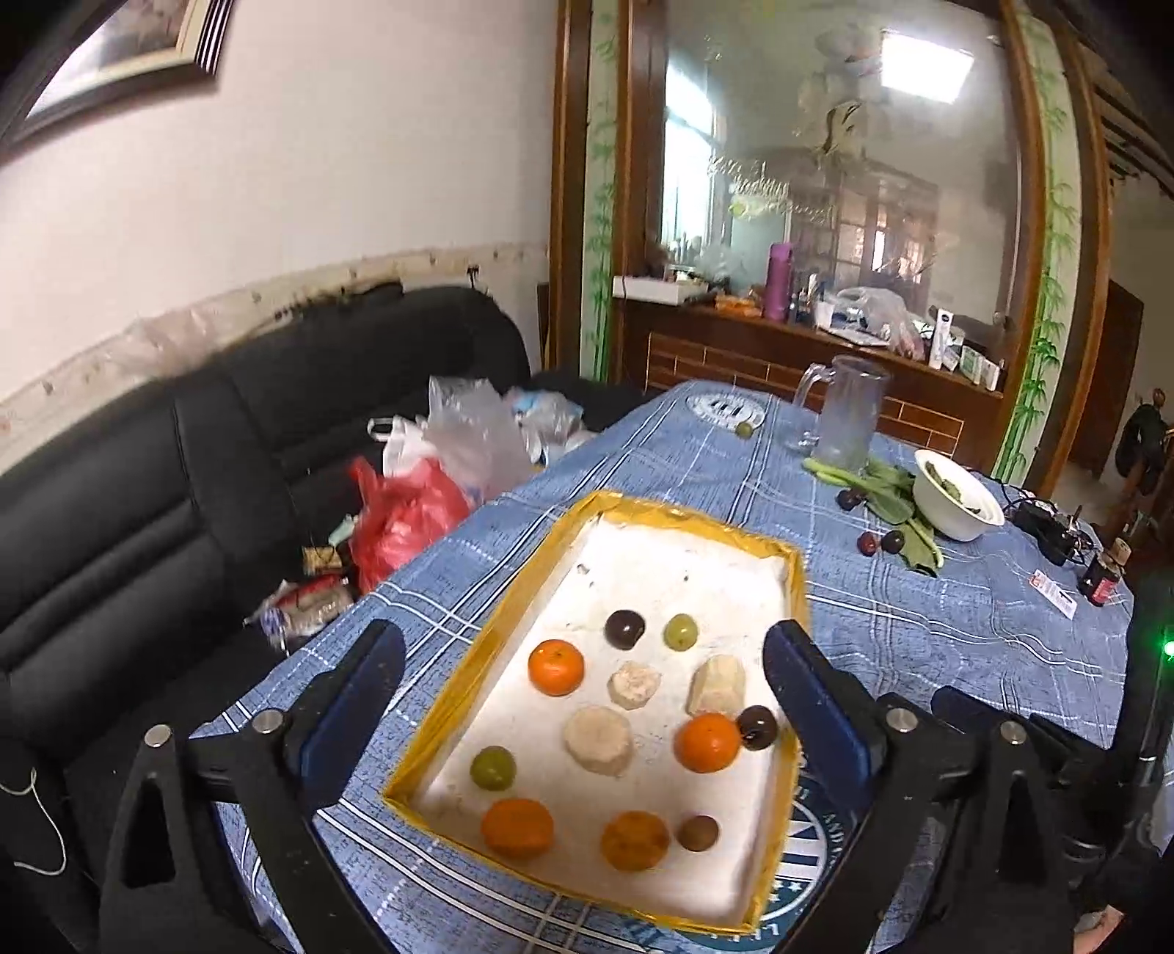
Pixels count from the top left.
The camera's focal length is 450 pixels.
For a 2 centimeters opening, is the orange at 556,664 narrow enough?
No
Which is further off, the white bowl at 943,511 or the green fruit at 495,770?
white bowl
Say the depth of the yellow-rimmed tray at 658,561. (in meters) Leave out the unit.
0.380
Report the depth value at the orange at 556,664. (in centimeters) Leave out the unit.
25.9
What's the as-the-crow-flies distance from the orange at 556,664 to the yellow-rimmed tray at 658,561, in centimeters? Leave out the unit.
15.2
